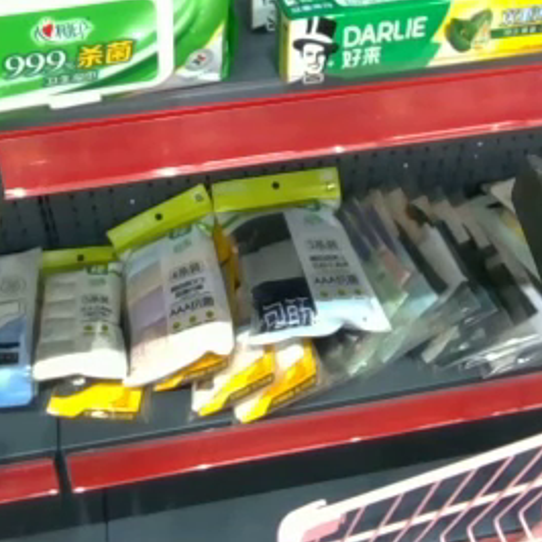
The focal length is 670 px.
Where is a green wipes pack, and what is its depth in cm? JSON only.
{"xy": [45, 7], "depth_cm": 34.4}
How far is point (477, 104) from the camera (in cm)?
44.9
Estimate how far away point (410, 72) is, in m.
0.424
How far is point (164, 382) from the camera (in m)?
0.833
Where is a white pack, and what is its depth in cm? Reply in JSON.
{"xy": [80, 337], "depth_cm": 81.1}
